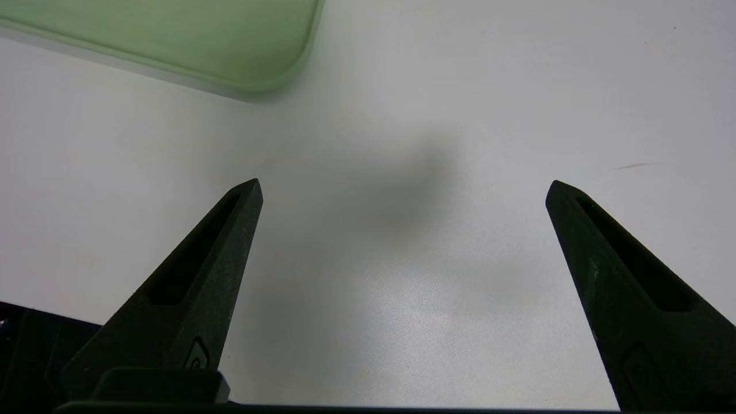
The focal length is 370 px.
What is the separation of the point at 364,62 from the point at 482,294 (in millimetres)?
149

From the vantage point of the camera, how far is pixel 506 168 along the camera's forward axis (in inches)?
8.49

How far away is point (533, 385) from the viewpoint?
0.214 meters

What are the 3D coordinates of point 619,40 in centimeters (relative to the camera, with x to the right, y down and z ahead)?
(14.8, -10.1, 22.0)

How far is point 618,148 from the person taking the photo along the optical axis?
219 millimetres

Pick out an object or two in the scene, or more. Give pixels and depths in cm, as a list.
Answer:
- tray (241, 52): 20.8 cm

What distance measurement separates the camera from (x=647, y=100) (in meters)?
0.220

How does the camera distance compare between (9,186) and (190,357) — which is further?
(9,186)

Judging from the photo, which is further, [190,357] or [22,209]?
[22,209]

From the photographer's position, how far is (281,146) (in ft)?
0.688

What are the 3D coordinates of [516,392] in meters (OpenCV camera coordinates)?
(0.084, 0.105, 0.214)

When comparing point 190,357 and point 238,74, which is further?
point 238,74

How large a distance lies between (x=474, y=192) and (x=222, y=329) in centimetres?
16.3

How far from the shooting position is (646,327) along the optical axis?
0.229 ft

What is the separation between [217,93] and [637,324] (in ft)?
0.699

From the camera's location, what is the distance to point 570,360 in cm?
21.5

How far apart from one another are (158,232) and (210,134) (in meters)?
0.062

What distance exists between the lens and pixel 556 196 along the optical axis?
0.352 feet
